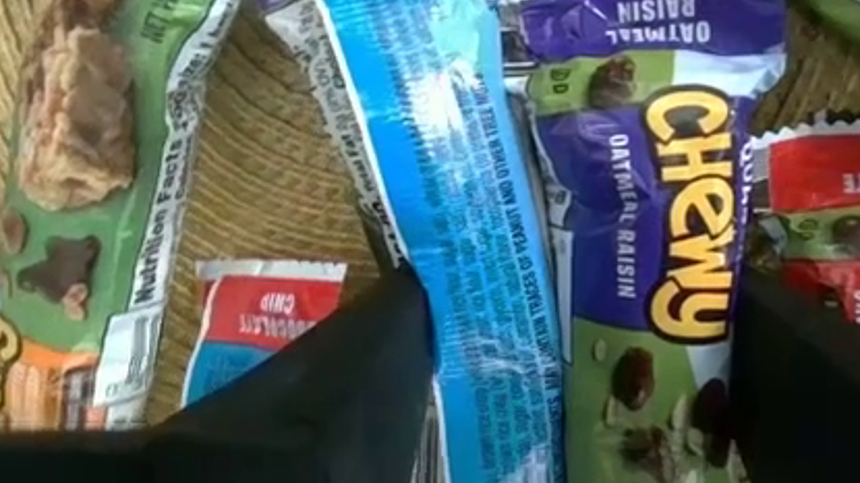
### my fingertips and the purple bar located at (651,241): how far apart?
0.022 metres

